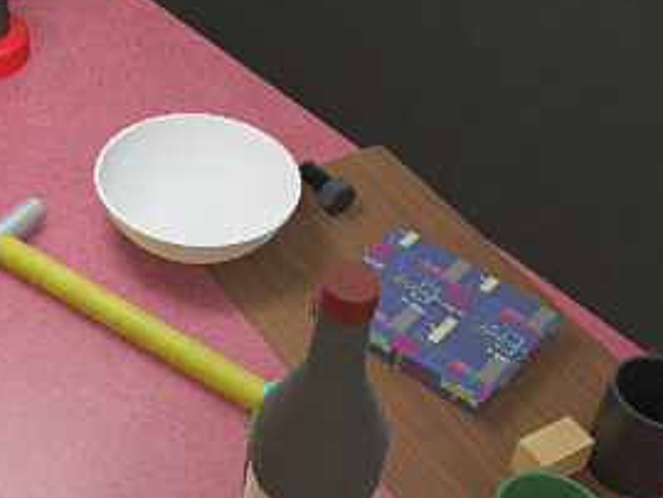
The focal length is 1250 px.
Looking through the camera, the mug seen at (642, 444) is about 93 centimeters away.
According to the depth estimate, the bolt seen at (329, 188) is 113 centimeters from the camera.
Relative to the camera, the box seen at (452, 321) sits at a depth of 104 centimeters.
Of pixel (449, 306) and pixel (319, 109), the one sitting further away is pixel (319, 109).
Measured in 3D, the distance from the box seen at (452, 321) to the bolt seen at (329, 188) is 17 centimeters.
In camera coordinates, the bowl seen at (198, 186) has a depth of 115 centimeters.
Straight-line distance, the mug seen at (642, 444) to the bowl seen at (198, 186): 44 centimeters.
